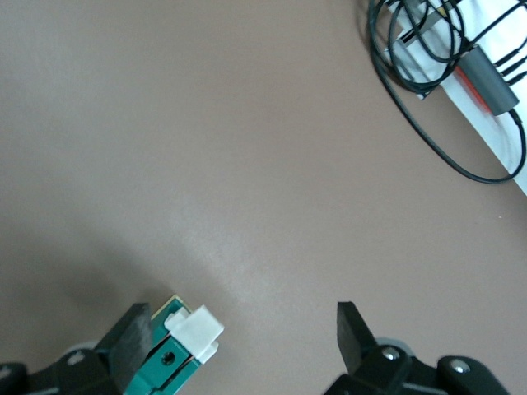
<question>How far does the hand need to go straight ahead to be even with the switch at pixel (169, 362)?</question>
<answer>4.3 centimeters</answer>
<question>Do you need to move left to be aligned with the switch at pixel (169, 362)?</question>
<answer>yes</answer>
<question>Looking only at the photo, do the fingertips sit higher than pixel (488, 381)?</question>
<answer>yes</answer>
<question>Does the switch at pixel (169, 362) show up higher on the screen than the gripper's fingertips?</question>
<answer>no</answer>
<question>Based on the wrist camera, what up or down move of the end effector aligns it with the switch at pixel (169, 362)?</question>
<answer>down: 5.6 centimeters</answer>
